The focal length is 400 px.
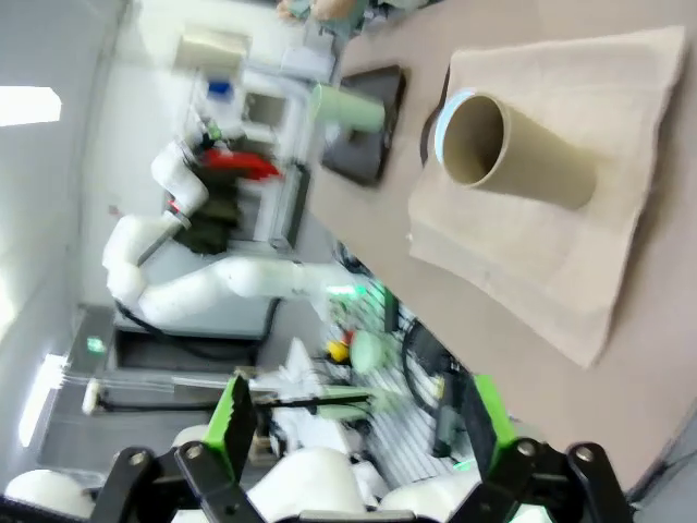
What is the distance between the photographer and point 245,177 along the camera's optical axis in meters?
3.933

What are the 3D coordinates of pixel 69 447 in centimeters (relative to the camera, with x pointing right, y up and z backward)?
(-209.1, -129.3, -215.6)

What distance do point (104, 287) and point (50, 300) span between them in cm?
96.9

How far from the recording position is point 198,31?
3191 mm

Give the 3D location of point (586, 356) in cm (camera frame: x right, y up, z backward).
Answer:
(24.4, -9.0, -36.0)

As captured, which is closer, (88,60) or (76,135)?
(88,60)

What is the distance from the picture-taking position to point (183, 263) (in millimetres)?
4156

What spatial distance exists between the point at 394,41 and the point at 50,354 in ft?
12.840

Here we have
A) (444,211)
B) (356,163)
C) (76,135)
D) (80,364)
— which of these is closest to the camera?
(444,211)

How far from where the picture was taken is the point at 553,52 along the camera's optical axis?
388mm

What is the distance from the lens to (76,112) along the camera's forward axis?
268.9cm

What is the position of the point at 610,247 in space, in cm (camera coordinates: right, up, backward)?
(25.0, 2.3, -33.0)

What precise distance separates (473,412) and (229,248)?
459.0cm

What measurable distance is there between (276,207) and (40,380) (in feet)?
10.338

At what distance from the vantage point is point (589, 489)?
0.236 ft

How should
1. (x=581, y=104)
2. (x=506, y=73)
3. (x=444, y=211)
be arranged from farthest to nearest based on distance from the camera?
(x=444, y=211), (x=506, y=73), (x=581, y=104)

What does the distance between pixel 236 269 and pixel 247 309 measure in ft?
12.386

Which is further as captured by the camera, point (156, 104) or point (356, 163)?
point (156, 104)

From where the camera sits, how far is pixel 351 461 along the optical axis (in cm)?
96.9

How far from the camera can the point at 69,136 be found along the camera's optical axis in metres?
2.677

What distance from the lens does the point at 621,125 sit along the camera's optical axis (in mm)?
321

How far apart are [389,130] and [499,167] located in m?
0.541

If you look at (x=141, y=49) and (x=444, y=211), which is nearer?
(x=444, y=211)
